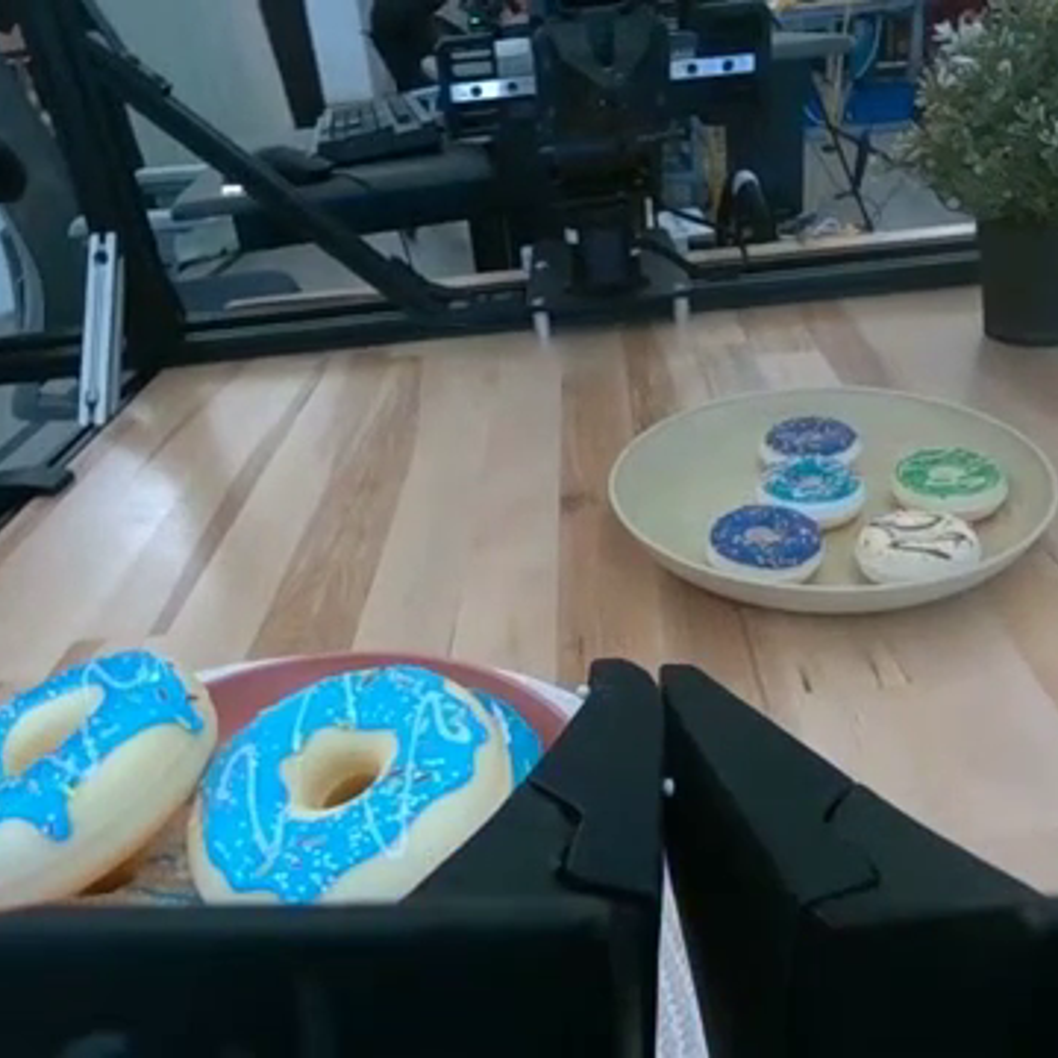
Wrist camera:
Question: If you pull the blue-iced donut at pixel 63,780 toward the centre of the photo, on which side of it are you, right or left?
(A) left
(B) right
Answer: B

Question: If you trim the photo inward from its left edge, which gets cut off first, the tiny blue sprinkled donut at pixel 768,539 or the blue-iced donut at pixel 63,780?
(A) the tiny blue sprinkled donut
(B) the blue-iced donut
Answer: B

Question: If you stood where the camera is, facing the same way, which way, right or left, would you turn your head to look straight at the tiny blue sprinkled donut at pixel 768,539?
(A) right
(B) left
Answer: A

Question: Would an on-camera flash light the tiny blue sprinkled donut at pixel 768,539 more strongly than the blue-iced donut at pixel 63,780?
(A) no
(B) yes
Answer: A

